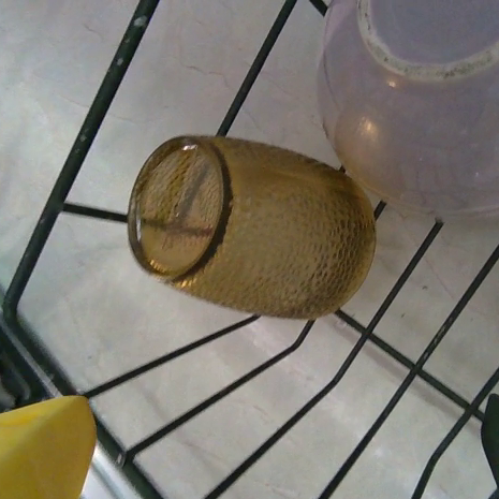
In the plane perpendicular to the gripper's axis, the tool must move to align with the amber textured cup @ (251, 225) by 1.1 centimeters to the left and 2.4 centimeters up.
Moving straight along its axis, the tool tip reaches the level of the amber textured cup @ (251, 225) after 5.3 centimeters.
